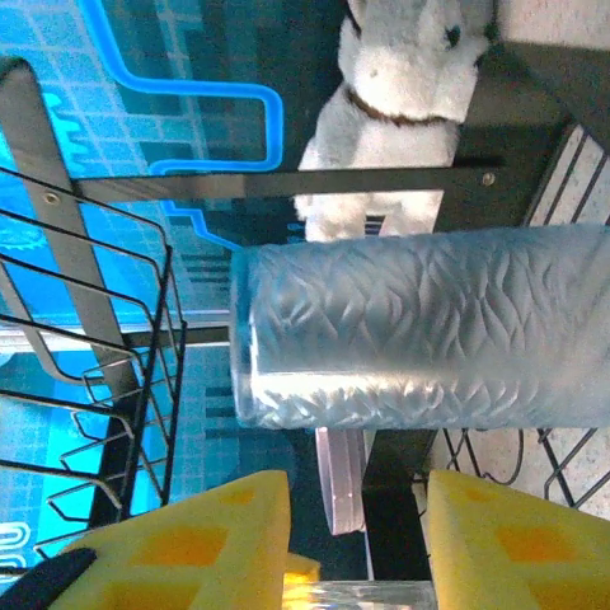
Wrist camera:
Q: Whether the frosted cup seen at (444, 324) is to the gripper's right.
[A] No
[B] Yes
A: [B] Yes
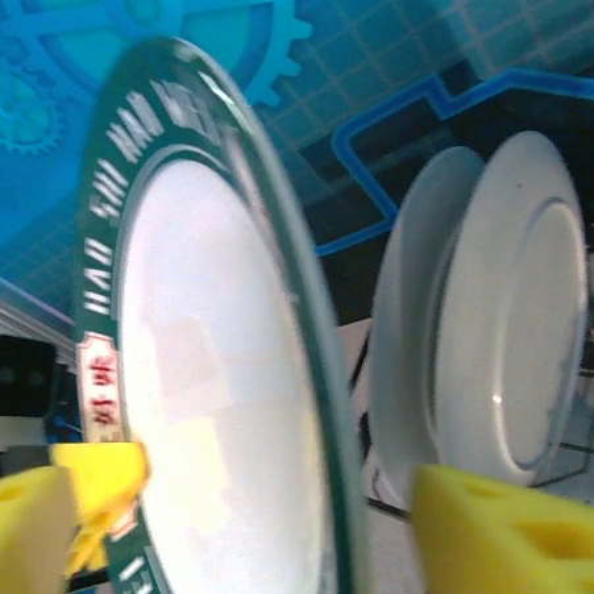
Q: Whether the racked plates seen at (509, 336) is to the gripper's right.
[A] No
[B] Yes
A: [B] Yes
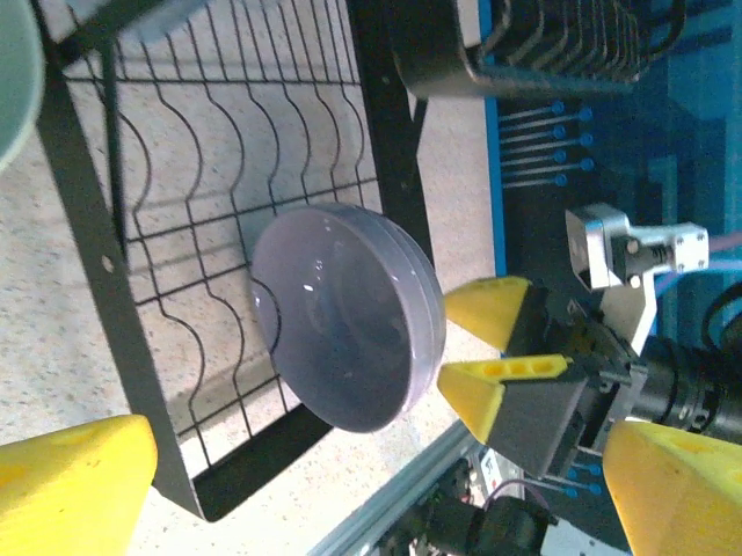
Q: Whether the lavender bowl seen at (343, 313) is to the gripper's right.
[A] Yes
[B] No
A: [B] No
